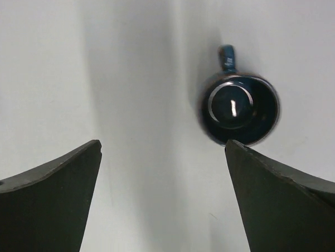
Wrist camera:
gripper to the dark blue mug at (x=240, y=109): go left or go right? right
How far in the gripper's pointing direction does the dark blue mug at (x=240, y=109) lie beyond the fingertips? 9 cm
